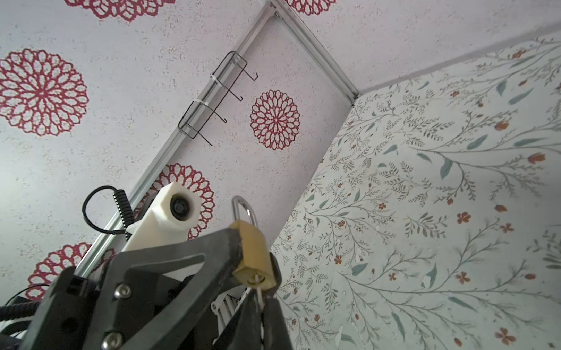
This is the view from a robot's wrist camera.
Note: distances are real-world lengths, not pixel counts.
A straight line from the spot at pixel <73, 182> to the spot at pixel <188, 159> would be 26.0 centimeters long.
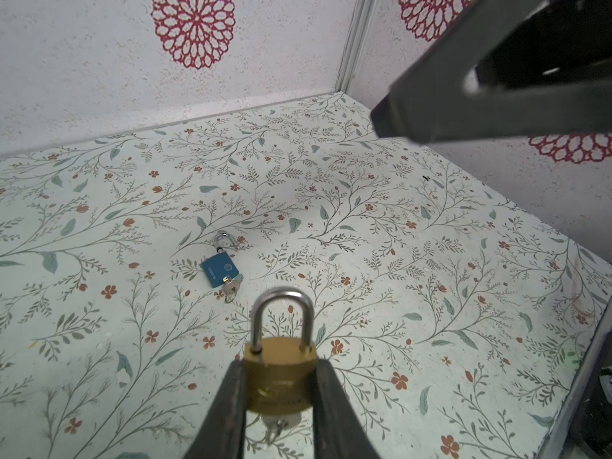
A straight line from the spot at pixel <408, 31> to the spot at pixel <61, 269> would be 83.4 centimeters long.
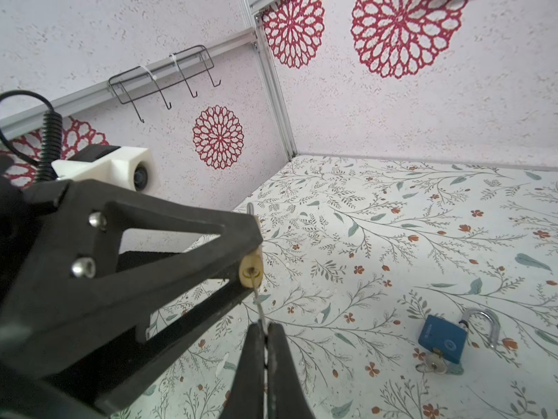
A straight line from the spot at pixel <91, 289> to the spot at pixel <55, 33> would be 59.3 centimeters long.
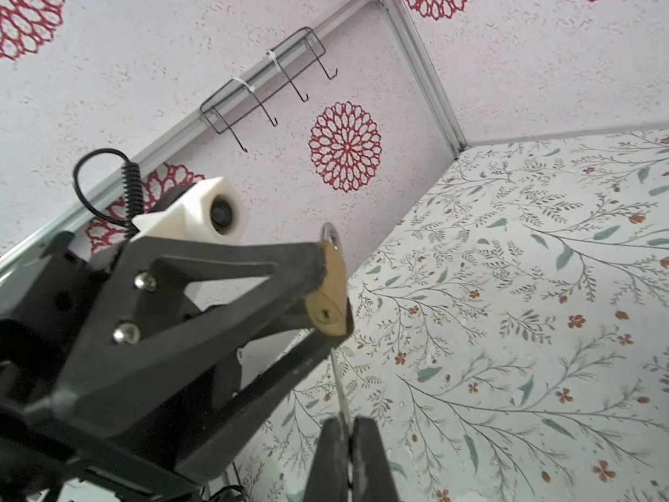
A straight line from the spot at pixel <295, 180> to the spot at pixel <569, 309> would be 49.8 centimeters long.
